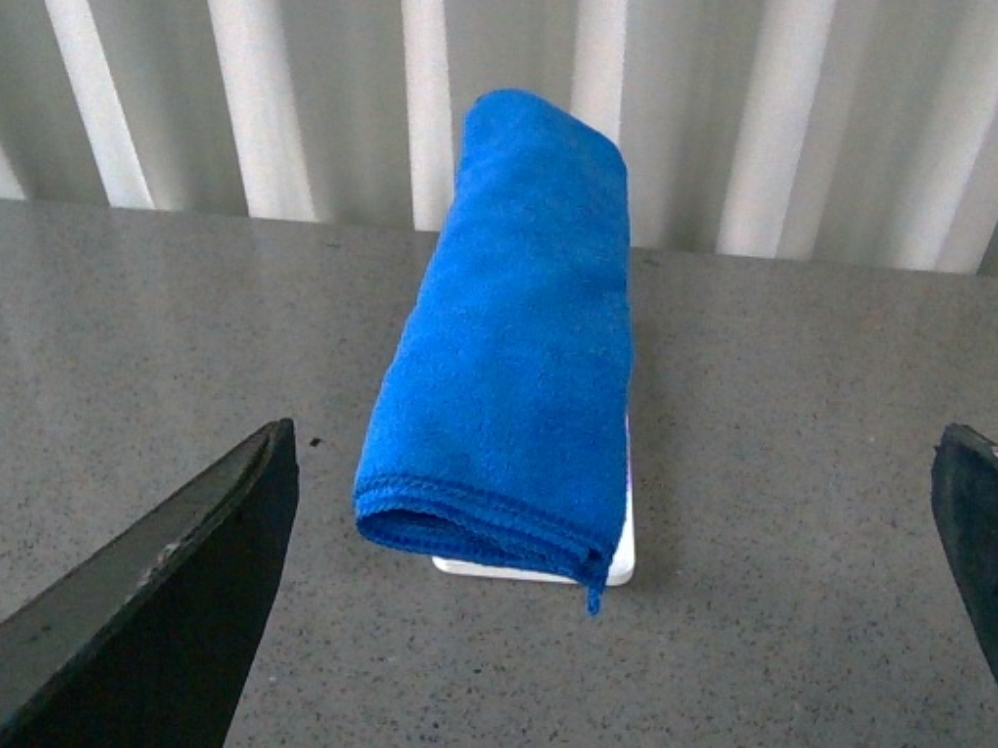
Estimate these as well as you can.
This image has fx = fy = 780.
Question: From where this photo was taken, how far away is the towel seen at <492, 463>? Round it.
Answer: About 0.28 metres.

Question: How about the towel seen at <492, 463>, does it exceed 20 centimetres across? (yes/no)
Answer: No.

